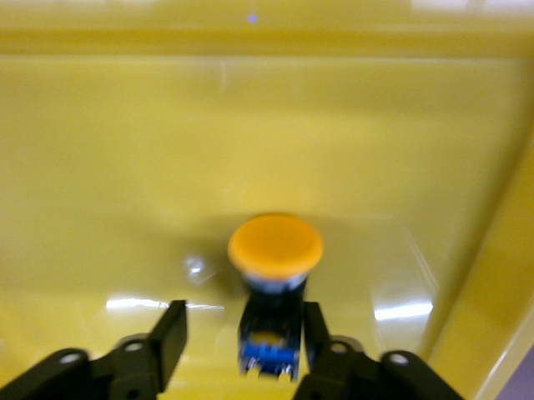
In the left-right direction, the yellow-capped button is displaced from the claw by 0.013 m right.
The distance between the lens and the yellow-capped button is 0.138 m.
